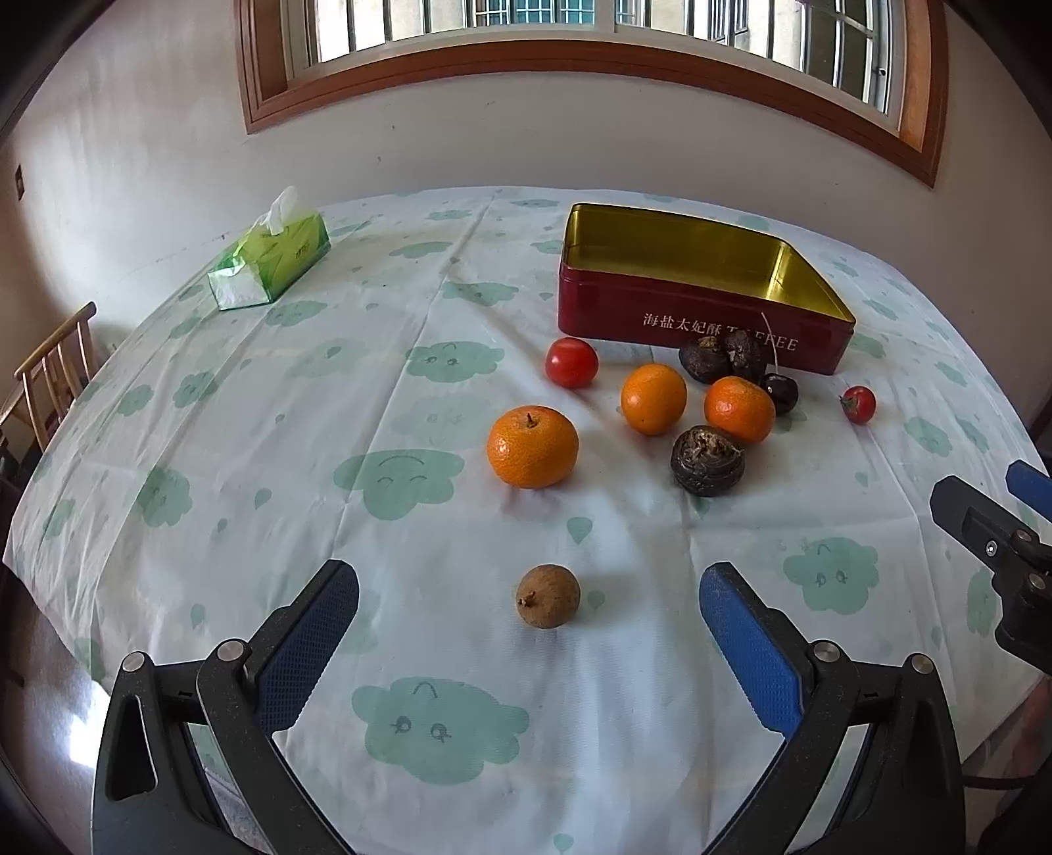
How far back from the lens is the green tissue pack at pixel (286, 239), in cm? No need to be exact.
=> 35 centimeters
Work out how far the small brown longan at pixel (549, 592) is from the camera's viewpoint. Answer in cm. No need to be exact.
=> 14 centimeters
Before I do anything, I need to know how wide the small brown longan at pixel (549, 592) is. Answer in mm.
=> 24 millimeters
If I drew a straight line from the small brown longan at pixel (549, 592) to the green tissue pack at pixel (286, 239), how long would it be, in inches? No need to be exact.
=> 17 inches
